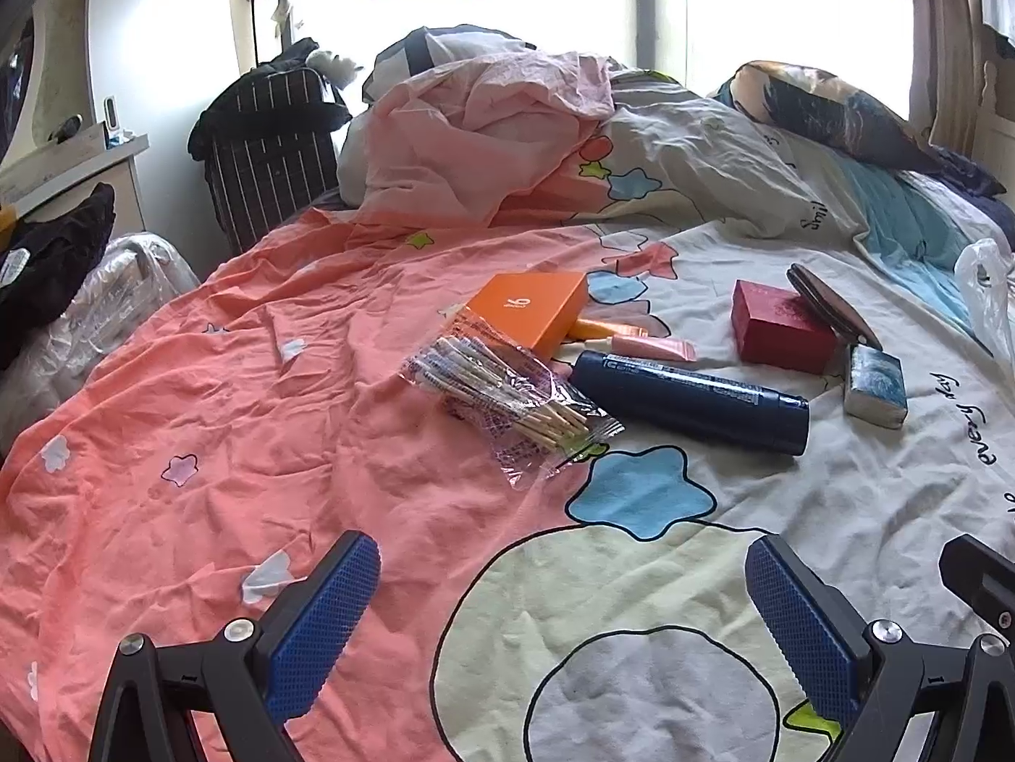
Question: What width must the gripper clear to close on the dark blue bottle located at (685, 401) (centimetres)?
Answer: 3.3 centimetres

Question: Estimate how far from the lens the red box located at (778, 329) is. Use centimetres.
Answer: 27.3 centimetres

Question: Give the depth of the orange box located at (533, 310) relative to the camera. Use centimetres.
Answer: 28.6 centimetres

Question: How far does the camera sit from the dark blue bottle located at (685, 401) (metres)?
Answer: 0.229 metres

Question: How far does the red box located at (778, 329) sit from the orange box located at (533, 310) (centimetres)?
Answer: 16.6 centimetres

